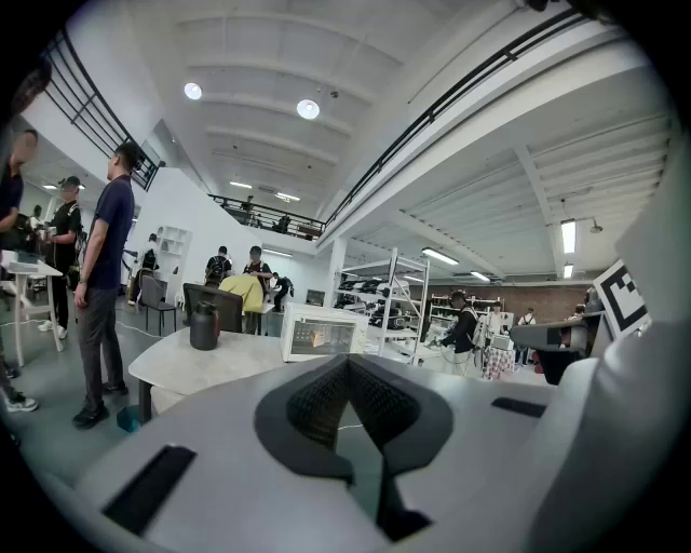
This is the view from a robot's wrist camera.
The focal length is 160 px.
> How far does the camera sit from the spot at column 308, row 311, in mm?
About 743mm.
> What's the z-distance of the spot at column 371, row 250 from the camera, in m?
About 4.634m.
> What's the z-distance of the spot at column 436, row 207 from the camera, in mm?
About 2224mm.
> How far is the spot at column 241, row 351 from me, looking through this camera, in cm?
About 69.3cm.
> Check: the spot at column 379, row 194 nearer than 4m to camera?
Yes.
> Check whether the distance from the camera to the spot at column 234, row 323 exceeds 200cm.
No.
